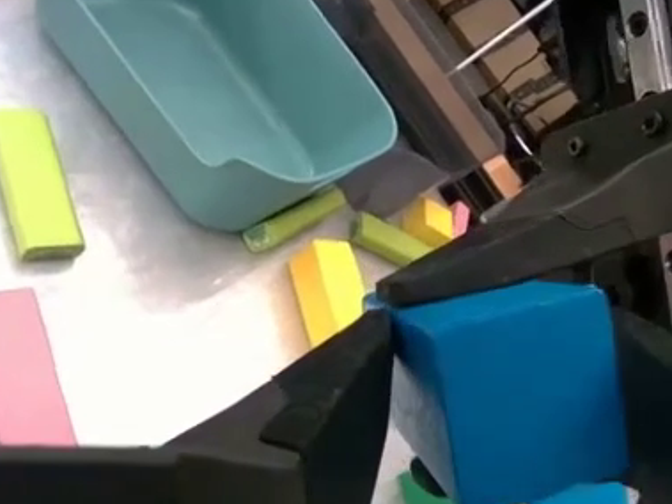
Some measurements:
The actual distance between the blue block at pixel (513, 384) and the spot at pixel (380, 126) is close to 31.5 cm.
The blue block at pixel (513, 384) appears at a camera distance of 8.4 cm.
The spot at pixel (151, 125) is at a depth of 31.9 cm.
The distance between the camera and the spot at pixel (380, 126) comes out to 38.2 cm.
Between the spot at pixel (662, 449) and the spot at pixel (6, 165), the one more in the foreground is the spot at pixel (662, 449).
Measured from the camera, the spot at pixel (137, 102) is 31.8 cm away.
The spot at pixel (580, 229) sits 11.0 cm from the camera.
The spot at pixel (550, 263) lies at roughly 10.9 cm from the camera.
